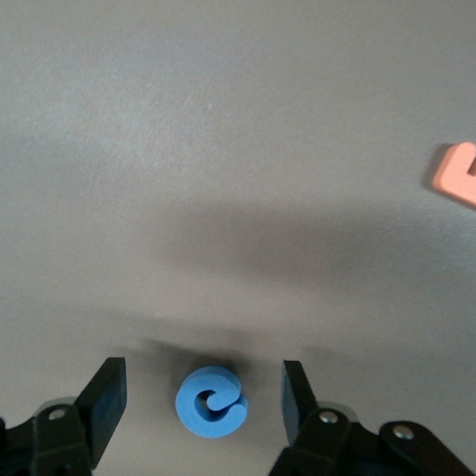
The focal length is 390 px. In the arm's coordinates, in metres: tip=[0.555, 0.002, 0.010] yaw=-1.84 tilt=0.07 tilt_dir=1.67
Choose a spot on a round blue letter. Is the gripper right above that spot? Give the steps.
Round blue letter: pixel (211, 403)
Going straight down, the gripper lands at: (205, 378)
Offset right in the image ≈ 0.003 m
Offset up in the image ≈ -0.012 m
Image right, in the arm's axes = (cos(yaw), sin(yaw)) = (cos(-1.84), sin(-1.84)) = (-0.266, -0.964)
Image up, in the arm's axes = (-sin(yaw), cos(yaw)) = (0.964, -0.266)
Move = offset right × image right + offset up × image up = 0.003 × (-0.266, -0.964) + (-0.012) × (0.964, -0.266) = (-0.012, 0.000) m
New position = tip + move = (0.555, 0.002) + (-0.012, 0.000) = (0.543, 0.002) m
Distance to move = √((-0.012)² + 0.000²) = 0.012 m
Lined up (within 0.02 m)? 0.012 < 0.02, so yes
